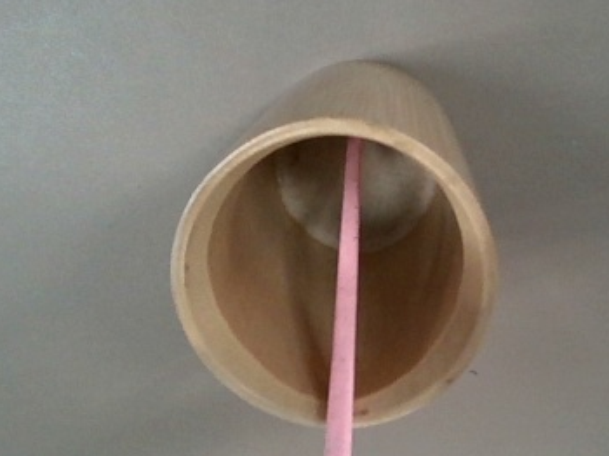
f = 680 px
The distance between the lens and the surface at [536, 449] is 12.7 inches.
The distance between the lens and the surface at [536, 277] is 11.5 inches.
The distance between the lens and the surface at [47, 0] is 11.0 inches.
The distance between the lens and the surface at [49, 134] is 11.7 inches.
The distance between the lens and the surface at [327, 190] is 11.0 inches.
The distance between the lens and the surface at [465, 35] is 10.3 inches.
